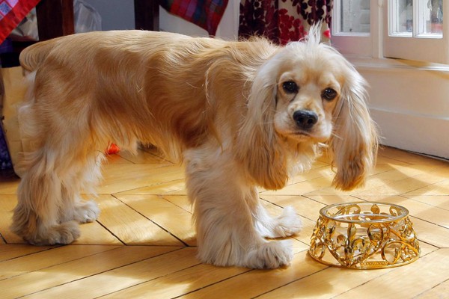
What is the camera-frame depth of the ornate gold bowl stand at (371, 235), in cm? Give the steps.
Edges: (309, 242), (419, 242)
True span across the view ≈ 17.5 cm
Span in pixels = 419 - 309 = 110 px
Focal length ≈ 1010 px
Depth = focal length · true span / span in pixels = 1010 · 17.5 / 110 = 160.7 cm
